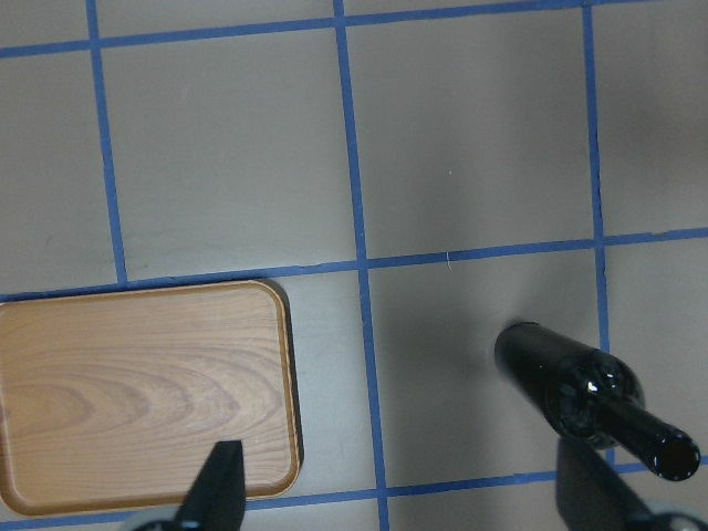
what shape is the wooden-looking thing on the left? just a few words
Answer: rectangle with rounded corners
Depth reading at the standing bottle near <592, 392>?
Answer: 35.4 centimeters
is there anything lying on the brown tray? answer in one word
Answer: no
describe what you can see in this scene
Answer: a grey surface is marked into a grid with blue lines. a brown wood-grain tray lies at the lower left, and a dark, shiny bottle stands at the lower right. the dark tips of a gripper poke in from the bottom edge.
